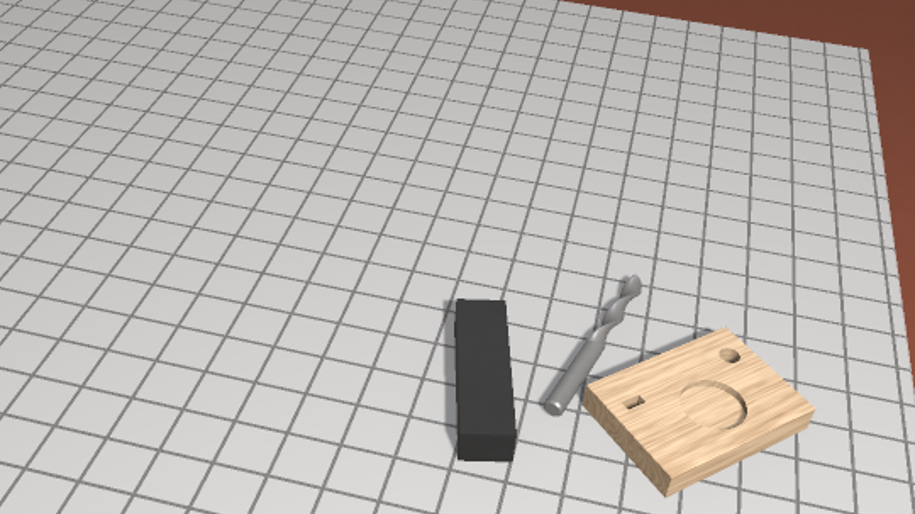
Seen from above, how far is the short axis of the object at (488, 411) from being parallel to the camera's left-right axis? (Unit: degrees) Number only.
4
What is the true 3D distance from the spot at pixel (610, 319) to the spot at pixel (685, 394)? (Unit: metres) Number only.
0.07
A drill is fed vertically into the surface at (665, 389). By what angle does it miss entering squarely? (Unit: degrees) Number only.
0
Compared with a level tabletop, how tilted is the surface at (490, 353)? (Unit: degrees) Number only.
0
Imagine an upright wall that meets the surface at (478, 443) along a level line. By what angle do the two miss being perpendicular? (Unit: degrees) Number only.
89
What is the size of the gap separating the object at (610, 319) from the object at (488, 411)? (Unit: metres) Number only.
0.02
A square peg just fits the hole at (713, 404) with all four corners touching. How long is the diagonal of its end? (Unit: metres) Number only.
0.04
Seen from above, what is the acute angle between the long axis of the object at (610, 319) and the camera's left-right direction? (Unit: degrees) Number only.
61
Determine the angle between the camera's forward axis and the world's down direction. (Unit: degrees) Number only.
51
